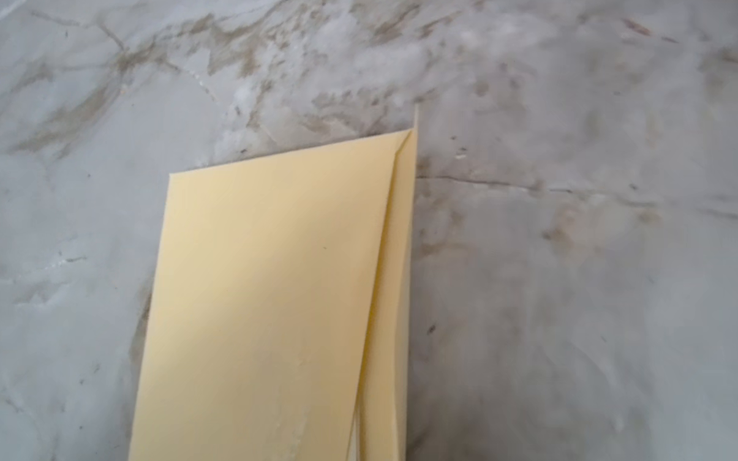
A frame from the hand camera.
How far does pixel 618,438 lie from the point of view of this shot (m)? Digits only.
0.095
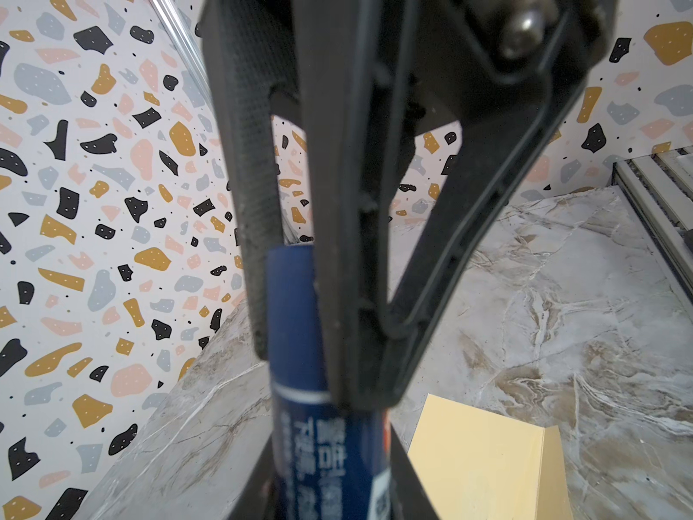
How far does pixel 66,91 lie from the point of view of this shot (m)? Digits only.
0.463
